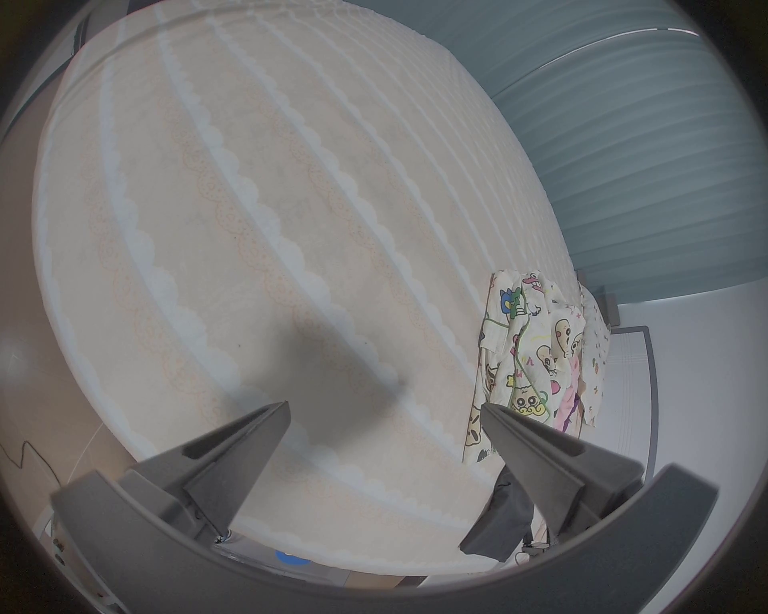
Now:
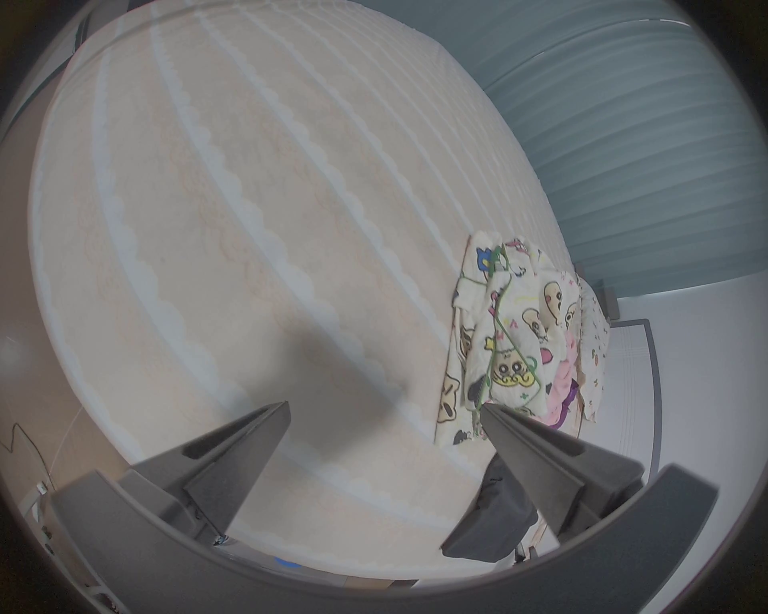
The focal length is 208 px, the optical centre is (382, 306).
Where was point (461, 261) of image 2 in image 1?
[486, 301]
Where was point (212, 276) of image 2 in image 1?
[291, 355]
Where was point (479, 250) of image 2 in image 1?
[502, 291]
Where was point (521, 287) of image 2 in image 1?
[537, 326]
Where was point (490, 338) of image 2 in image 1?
[510, 376]
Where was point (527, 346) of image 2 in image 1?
[540, 382]
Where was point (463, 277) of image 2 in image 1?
[488, 319]
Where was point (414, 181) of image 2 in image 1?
[448, 228]
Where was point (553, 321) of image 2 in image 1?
[561, 354]
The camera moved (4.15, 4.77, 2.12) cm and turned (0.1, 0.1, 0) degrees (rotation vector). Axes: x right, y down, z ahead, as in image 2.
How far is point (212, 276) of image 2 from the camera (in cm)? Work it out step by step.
Same point in image 1: (291, 355)
Lens distortion: too large to triangulate
Depth by eye ≈ 9.8 cm
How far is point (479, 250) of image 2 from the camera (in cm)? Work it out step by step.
Same point in image 1: (502, 291)
Lens distortion: too large to triangulate
Depth by eye ≈ 22.4 cm
